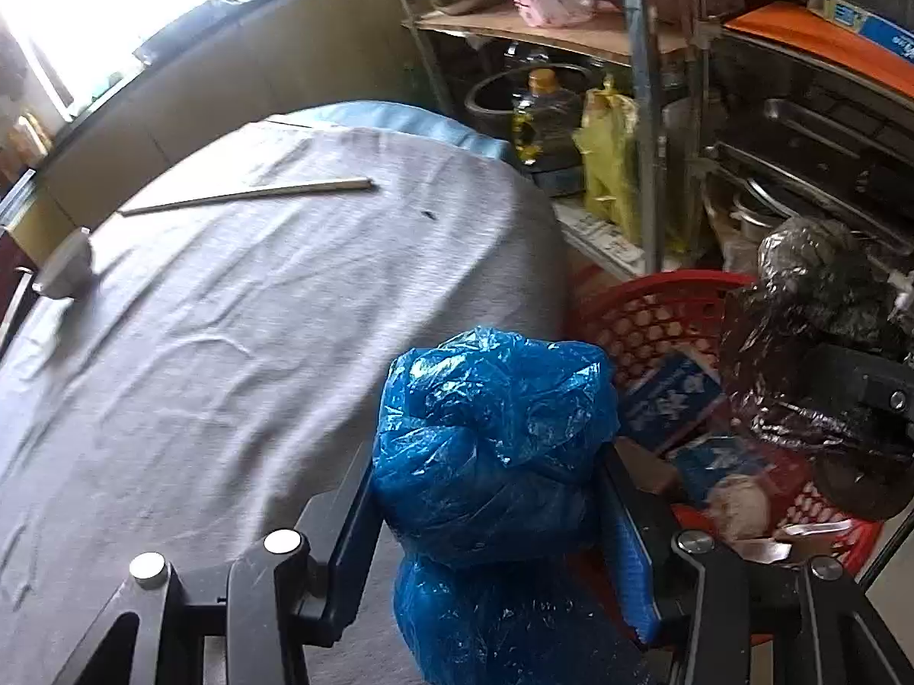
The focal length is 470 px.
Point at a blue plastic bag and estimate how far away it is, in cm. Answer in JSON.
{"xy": [492, 430], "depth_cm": 9.9}
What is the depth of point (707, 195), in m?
0.610
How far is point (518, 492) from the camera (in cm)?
9.6
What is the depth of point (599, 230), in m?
0.844
